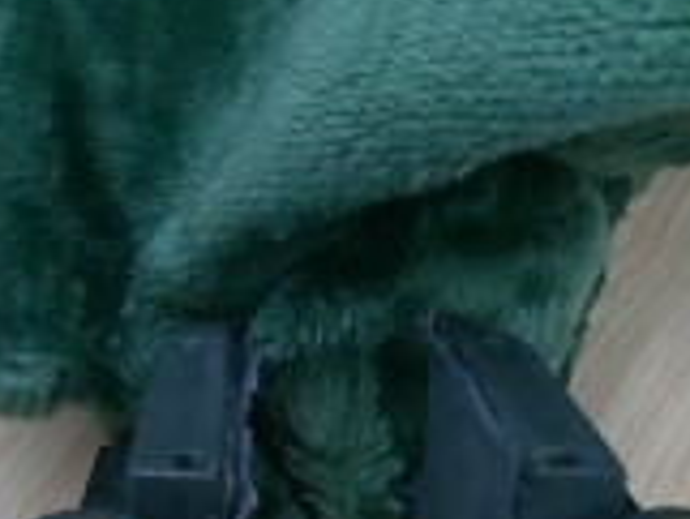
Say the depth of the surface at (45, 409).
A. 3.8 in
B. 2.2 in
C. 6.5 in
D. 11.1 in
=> A
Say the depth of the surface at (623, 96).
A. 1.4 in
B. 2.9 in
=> B
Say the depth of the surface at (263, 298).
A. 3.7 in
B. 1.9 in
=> A
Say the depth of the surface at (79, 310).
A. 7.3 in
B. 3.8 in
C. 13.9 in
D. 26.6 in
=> B
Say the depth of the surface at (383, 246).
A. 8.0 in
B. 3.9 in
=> B
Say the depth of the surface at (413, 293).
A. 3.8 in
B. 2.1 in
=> A
